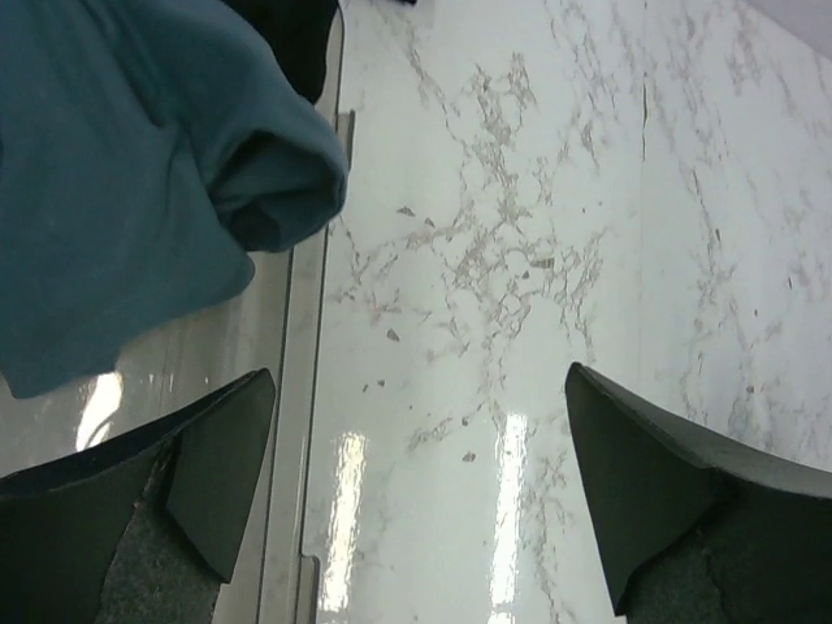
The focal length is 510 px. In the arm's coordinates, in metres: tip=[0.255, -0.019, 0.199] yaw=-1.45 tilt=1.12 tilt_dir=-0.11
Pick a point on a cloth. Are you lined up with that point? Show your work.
Cloth: at (163, 152)
Spot straight below the gripper: (293, 396)
Offset right in the image ≈ -0.078 m
Offset up in the image ≈ 0.098 m
Image right, in the arm's axes = (cos(yaw), sin(yaw)) = (cos(-1.45), sin(-1.45)) = (0.121, -0.993)
Image up, in the arm's axes = (-sin(yaw), cos(yaw)) = (0.993, 0.121)
Move = offset right · image right + offset up · image up = -0.078 · (0.121, -0.993) + 0.098 · (0.993, 0.121) = (0.088, 0.089) m
New position = tip + move = (0.255, -0.019) + (0.088, 0.089) = (0.343, 0.070) m
Length of the move = √(0.088² + 0.089²) = 0.125 m
Lined up (within 0.02 m)? 0.125 ≥ 0.02, so no
